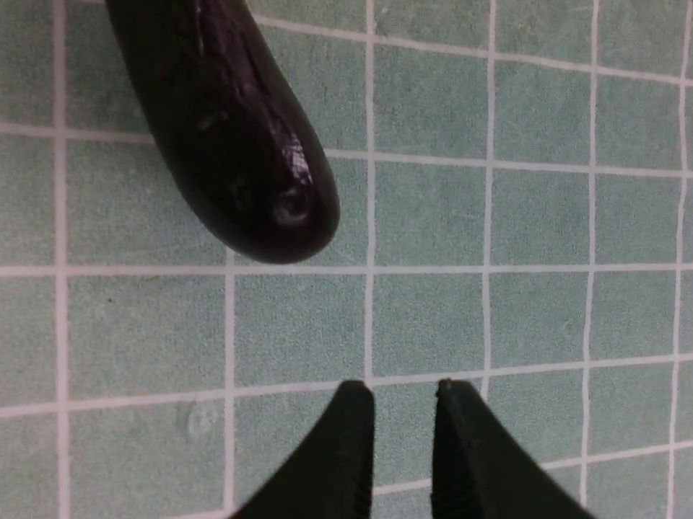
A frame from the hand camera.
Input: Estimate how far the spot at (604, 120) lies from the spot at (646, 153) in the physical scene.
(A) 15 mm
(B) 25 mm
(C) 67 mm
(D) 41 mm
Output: (B) 25 mm
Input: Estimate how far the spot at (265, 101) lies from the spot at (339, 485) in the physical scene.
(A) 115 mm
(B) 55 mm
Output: (A) 115 mm
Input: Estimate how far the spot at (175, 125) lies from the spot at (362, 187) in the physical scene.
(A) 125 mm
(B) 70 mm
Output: (B) 70 mm
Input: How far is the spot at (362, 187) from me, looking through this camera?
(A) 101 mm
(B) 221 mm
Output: (B) 221 mm
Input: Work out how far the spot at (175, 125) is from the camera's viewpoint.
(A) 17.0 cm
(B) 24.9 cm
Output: (A) 17.0 cm
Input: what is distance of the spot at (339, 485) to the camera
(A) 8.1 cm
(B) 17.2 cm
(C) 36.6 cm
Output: (A) 8.1 cm
